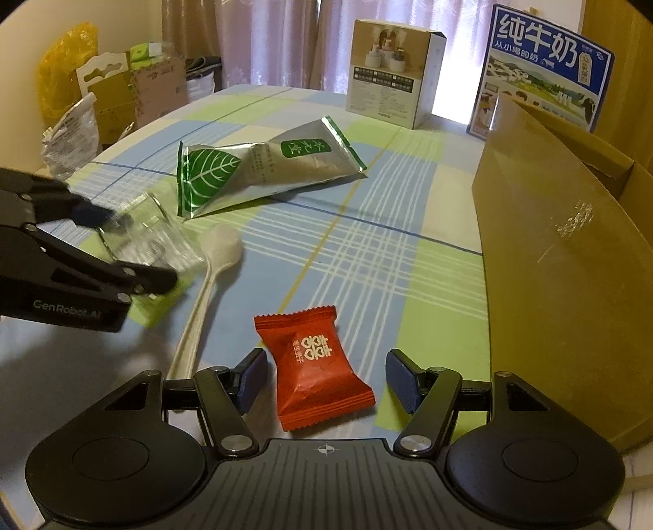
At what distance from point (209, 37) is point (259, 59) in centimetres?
38.9

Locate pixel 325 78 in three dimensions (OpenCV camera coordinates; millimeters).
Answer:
(-5, -961, 1208)

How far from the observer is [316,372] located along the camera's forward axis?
0.13 m

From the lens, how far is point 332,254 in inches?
9.29

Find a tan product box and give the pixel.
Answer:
(392, 73)

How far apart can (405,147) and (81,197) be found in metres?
0.40

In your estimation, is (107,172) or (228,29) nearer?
(107,172)

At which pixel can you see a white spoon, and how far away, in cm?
[223,245], 21.4 cm

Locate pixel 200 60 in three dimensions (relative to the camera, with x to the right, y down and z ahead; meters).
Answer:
(-0.615, -1.082, 1.108)

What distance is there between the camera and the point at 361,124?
44.9 cm

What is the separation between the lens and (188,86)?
110.7 centimetres

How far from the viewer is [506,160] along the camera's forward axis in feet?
0.68

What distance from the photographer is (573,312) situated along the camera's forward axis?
0.306 feet

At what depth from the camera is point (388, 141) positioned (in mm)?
406

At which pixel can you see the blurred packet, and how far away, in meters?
[155,241], 0.189 meters

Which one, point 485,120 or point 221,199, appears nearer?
point 221,199

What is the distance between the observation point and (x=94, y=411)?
0.182 ft

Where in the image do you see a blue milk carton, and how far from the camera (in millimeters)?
(543, 69), 313 millimeters

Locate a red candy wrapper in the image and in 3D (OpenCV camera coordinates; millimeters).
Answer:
(318, 367), at (-3, 37, 130)

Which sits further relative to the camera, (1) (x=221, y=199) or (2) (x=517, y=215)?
(1) (x=221, y=199)

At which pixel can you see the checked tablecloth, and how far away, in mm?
[367, 253], 240 mm

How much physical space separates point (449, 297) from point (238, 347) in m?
0.15

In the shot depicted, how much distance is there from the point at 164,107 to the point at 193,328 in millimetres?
1266
